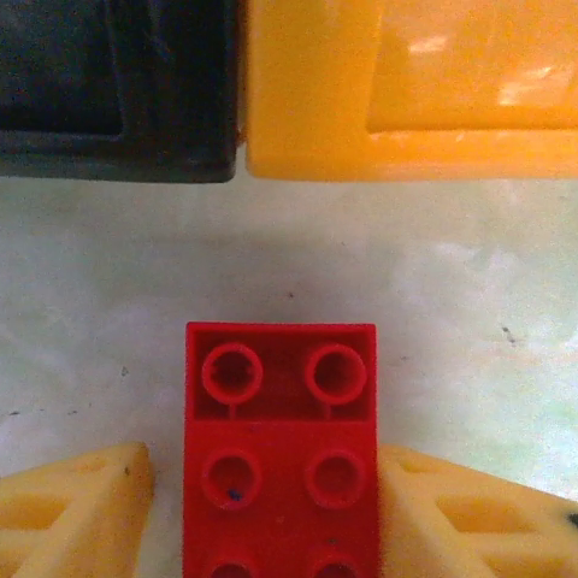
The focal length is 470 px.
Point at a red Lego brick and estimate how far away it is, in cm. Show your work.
Location: (279, 488)
Endpoints: (184, 450), (375, 450)
Apparent size = 375 − 184 = 191 px
Actual size ≈ 3.0 cm
Distance from the camera = focal length × actual size / apparent size = 470 × 3.0 / 191 = 7.4 cm
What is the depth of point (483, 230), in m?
0.099
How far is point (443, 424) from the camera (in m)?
0.096
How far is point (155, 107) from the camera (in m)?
0.060
